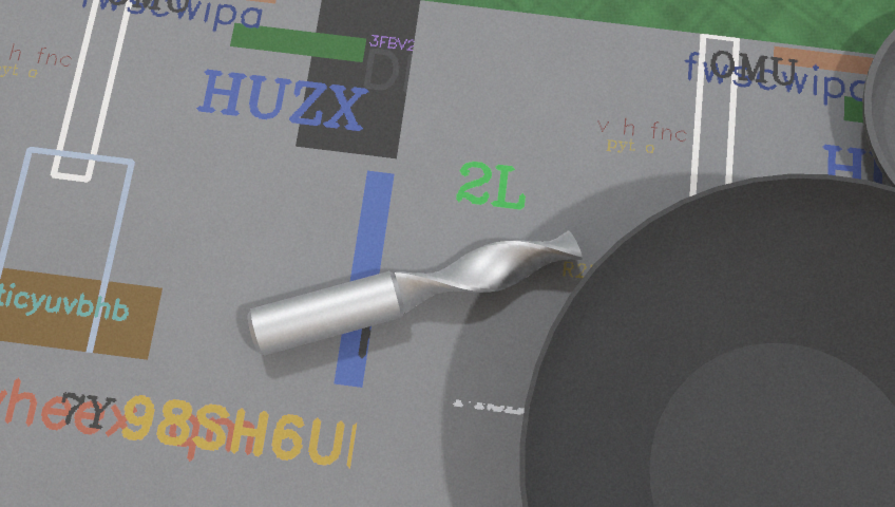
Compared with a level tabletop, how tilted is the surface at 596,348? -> About 43 deg
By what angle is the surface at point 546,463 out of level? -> About 49 deg
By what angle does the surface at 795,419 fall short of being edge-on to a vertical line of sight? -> About 90 deg
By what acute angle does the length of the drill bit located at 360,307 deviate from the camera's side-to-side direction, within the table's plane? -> About 16 deg
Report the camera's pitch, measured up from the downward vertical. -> About 16 deg
